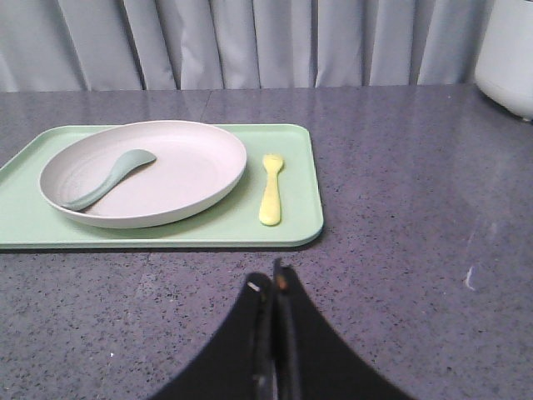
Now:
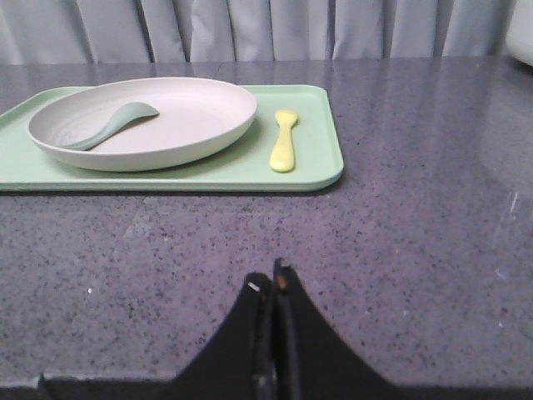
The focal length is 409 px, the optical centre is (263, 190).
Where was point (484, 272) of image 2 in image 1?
[436, 330]
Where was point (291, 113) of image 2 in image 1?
[277, 159]
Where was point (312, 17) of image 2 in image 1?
[296, 48]
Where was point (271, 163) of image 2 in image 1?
[260, 216]
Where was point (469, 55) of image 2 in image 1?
[442, 83]
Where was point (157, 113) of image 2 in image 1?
[156, 158]
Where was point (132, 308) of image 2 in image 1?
[148, 372]
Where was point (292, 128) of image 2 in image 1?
[278, 174]
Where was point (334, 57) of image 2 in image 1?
[317, 85]
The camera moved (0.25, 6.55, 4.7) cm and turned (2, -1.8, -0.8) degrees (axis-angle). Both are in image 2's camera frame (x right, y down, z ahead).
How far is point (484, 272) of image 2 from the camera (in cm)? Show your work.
In image 1: (436, 330)
Lens distortion: small
With the camera's turn undone = (436, 330) rotated by (-2, 1.8, 0.8) degrees = (452, 351)
Shift in y = 351 - 272 = 79 px
Pixels from centre = 351 - 190 = 161 px
Depth = (focal length · move down - pixels from centre · move ahead) / shift = (409 · 6.55 - 161 · 4.7) / 79 = (2678.95 - 756.7) / 79 = 1922.25 / 79 = 24.3 cm
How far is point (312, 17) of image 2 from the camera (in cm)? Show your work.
In image 1: (296, 48)
Lens distortion: small
With the camera's turn undone = (296, 48) rotated by (-2, 1.8, 0.8) degrees = (310, 64)
Shift in y = 64 - 17 = 47 px
Pixels from centre = 64 - 190 = -126 px
Depth = (focal length · move down - pixels from centre · move ahead) / shift = (409 · 6.55 - (-126) · 4.7) / 47 = (2678.95 - (-592.2)) / 47 = 3271.15 / 47 = 69.6 cm
